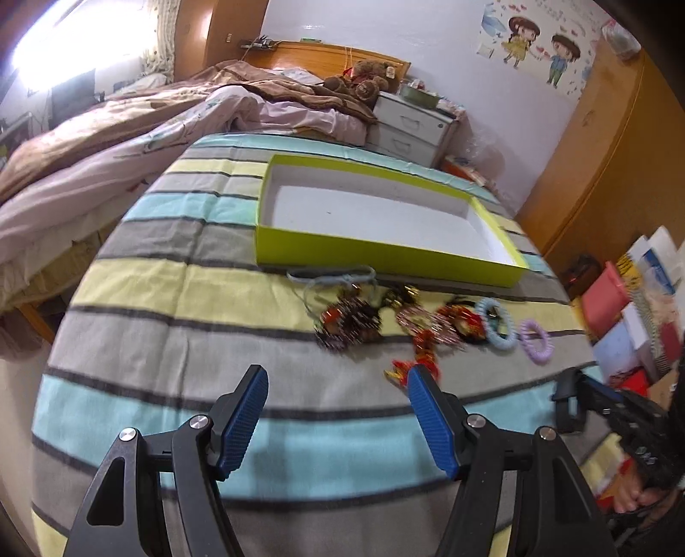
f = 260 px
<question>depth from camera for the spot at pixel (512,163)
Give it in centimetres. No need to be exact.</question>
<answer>123 centimetres.</answer>
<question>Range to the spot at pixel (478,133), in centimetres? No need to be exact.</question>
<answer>123 centimetres.</answer>
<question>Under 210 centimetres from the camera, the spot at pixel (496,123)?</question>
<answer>Yep.</answer>
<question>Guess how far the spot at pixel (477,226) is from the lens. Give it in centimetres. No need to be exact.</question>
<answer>32 centimetres.</answer>
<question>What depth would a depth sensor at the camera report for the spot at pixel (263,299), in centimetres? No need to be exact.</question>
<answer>17 centimetres.</answer>
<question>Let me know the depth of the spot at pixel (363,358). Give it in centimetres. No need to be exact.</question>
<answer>16 centimetres.</answer>
